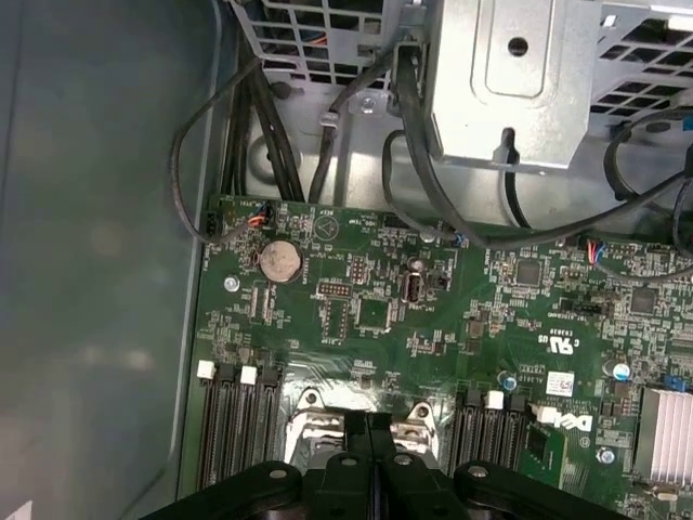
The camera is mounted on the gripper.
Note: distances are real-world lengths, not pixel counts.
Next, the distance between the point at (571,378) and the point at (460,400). approx. 56 millimeters
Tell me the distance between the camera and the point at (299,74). approx. 212 millimeters
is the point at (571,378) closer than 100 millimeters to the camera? no
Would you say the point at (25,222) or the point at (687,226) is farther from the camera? the point at (687,226)
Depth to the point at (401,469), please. approx. 105 millimeters
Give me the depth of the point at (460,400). approx. 213 millimeters
